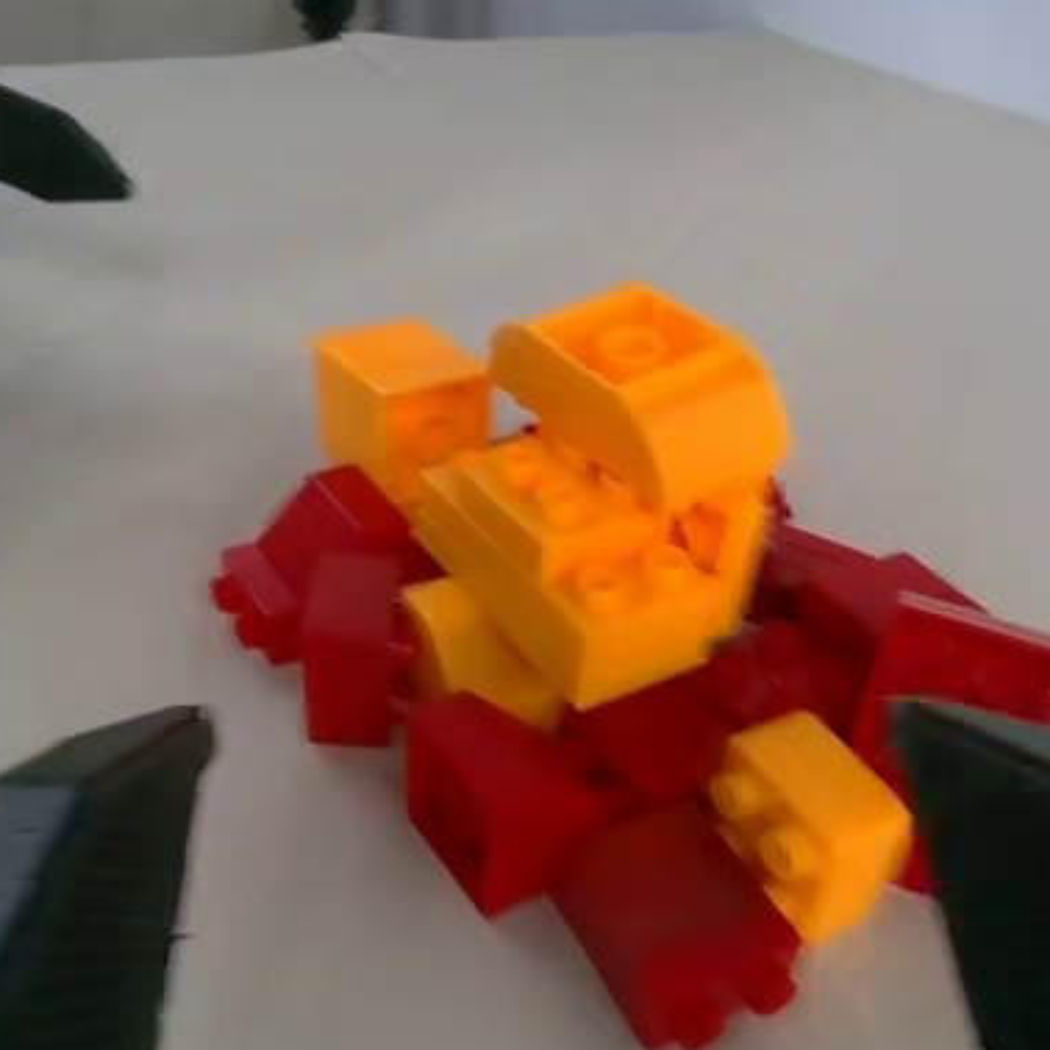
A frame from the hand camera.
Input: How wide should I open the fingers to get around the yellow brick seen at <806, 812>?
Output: about 2.7 cm
